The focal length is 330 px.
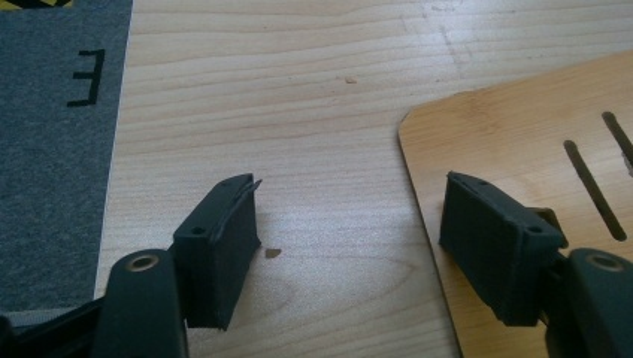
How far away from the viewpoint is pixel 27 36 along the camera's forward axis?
94.1cm

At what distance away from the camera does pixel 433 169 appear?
0.120 m

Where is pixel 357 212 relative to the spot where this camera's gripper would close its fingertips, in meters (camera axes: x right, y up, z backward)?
(0.005, -0.004, -0.001)

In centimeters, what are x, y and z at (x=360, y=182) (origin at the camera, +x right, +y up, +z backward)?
(1.6, -0.1, -12.0)

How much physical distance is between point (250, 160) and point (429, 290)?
0.252 ft

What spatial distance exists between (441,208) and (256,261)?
66 mm

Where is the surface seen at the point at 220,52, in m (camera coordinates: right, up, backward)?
(-0.043, 0.056, -0.142)

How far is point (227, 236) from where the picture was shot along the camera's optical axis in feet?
0.232

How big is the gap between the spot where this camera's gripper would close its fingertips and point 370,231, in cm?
1.4

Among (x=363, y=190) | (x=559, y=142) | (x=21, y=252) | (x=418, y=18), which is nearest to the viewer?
(x=559, y=142)

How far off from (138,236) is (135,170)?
0.025 metres

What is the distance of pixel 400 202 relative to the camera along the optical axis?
0.118m

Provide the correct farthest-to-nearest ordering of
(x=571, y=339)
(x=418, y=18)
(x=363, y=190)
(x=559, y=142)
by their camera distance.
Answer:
(x=418, y=18) → (x=363, y=190) → (x=559, y=142) → (x=571, y=339)

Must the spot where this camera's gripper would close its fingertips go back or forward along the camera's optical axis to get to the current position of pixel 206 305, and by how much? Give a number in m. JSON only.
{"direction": "back", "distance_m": 0.046}

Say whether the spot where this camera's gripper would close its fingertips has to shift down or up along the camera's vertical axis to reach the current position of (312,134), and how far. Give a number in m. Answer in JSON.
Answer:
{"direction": "up", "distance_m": 0.025}

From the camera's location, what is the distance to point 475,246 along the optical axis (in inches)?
3.03

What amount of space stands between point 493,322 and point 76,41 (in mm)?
1225

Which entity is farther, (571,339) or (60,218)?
(60,218)

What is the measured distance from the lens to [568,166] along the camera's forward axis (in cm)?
9.1

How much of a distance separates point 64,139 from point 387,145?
95.8 cm

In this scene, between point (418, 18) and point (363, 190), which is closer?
point (363, 190)

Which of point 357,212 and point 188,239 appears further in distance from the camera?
point 357,212

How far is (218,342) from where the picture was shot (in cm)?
9.5

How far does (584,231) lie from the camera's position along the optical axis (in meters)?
0.084

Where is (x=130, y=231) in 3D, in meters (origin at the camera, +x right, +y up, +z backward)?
(-0.062, -0.017, -0.106)

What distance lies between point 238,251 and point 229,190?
0.63 inches

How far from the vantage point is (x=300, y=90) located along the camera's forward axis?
137 millimetres
